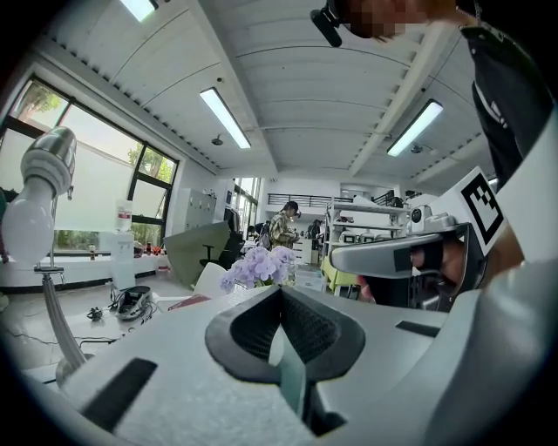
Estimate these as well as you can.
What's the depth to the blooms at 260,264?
0.24 m
